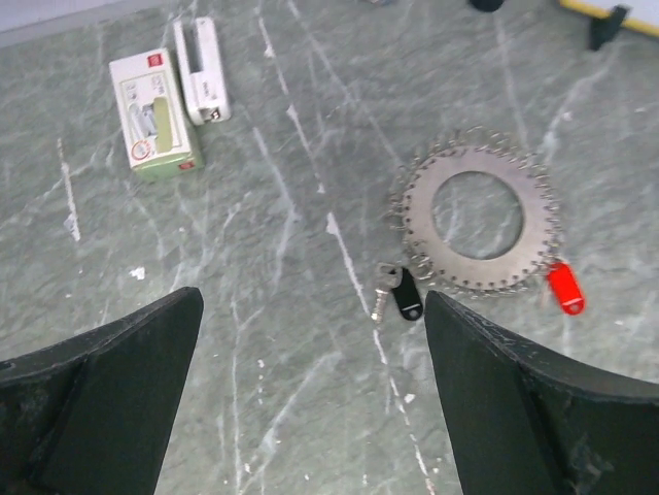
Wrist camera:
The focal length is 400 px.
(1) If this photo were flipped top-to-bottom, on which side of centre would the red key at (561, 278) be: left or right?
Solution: Right.
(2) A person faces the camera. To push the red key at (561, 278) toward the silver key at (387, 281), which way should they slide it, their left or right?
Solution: Right.
